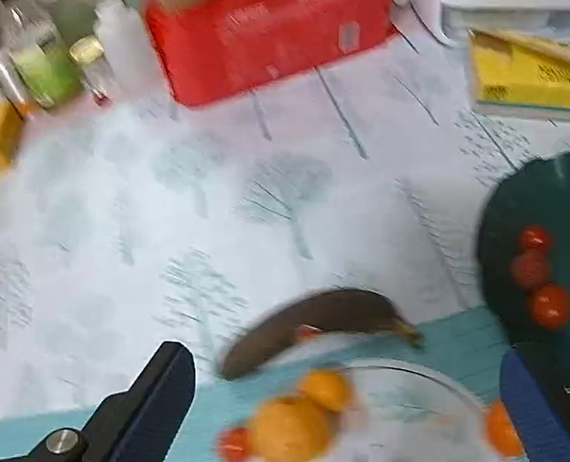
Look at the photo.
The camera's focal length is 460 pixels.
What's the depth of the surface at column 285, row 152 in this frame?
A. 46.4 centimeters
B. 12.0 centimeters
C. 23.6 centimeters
A.

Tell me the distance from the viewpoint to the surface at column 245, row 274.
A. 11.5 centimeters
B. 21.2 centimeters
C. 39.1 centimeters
C.

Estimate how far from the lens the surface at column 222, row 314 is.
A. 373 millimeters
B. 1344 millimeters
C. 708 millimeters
A.

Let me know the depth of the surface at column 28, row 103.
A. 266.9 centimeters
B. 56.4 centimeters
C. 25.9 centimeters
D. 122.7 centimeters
B.

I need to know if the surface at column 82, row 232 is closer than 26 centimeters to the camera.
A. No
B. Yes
A.

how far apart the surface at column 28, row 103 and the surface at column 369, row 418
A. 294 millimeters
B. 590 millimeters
B.

